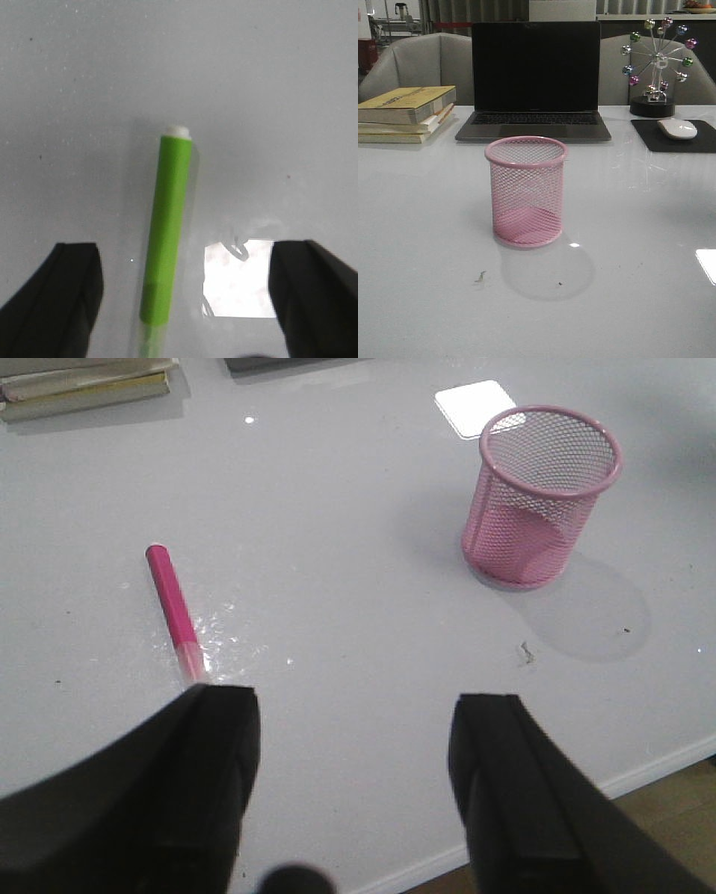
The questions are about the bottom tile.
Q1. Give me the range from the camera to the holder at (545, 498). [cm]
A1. roughly 33.0cm

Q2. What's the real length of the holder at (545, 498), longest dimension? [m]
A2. roughly 0.124m

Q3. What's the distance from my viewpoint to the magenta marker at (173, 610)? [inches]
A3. roughly 14.8in

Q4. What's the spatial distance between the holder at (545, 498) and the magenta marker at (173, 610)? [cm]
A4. roughly 25.1cm

